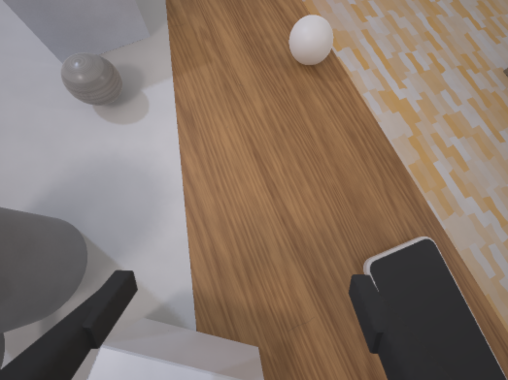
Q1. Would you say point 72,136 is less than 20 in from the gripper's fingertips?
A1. yes

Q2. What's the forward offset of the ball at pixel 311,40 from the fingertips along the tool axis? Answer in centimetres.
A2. 17.3

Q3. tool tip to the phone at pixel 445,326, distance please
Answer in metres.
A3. 0.181

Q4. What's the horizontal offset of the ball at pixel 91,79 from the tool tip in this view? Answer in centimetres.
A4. left: 12.3

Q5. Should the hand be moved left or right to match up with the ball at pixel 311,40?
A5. right

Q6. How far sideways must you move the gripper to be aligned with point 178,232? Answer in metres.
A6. left: 0.062

